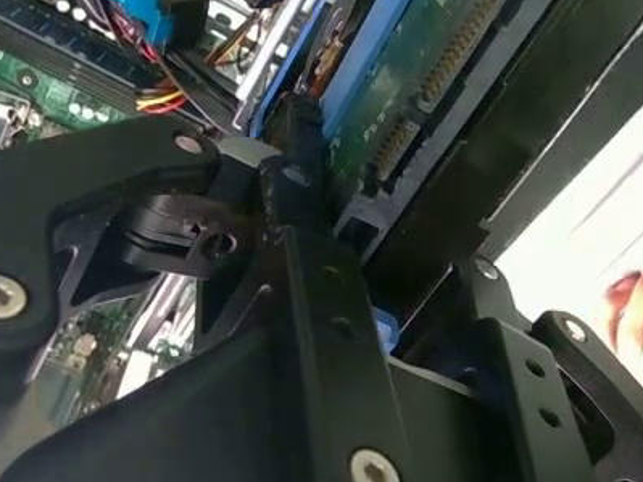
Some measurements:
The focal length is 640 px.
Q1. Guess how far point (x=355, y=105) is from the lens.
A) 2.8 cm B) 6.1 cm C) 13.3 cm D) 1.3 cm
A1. C

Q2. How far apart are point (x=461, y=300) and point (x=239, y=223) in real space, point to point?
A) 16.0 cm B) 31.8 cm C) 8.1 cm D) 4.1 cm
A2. D

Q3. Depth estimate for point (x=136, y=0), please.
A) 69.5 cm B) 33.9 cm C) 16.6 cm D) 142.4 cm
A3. C

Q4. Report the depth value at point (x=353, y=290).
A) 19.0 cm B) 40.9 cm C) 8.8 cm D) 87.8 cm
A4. C

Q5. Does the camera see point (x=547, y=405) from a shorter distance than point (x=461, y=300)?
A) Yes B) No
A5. A

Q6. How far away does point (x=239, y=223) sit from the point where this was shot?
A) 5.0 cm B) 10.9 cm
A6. B

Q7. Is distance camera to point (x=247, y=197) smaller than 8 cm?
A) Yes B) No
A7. B

